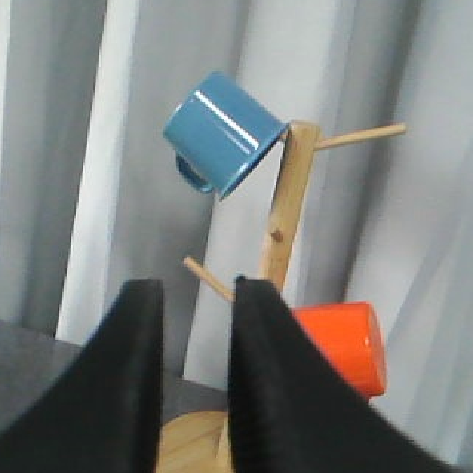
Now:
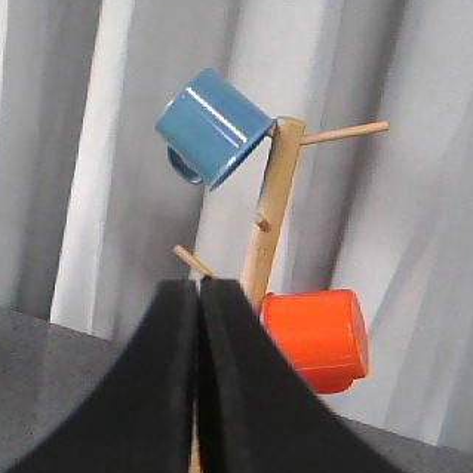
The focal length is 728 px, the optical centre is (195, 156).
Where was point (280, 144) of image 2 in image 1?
[293, 149]
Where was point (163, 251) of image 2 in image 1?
[173, 263]
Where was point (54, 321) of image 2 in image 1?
[60, 337]
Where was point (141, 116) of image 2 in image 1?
[148, 123]
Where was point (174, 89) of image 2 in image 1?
[182, 94]
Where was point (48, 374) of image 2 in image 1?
hidden
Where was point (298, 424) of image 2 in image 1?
on the gripper
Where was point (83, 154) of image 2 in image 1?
[89, 164]
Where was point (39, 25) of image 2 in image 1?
[42, 32]
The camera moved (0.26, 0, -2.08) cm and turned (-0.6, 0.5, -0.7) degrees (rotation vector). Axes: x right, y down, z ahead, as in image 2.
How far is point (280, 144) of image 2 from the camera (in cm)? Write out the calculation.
Match in image 1: (293, 149)
Lens distortion: small
Without the rotation = (293, 149) rotated by (0.6, -0.5, 0.7) degrees = (287, 143)
Shift in x = 287 − 280 = 7 px, too small to triangulate
Estimated depth ≈ 54.6 cm
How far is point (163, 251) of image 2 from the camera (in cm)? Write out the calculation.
Match in image 1: (173, 263)
Lens distortion: small
Without the rotation = (173, 263) rotated by (0.6, -0.5, 0.7) degrees = (165, 255)
Shift in y = 255 − 251 = 4 px, too small to triangulate
Estimated depth ≈ 74.5 cm
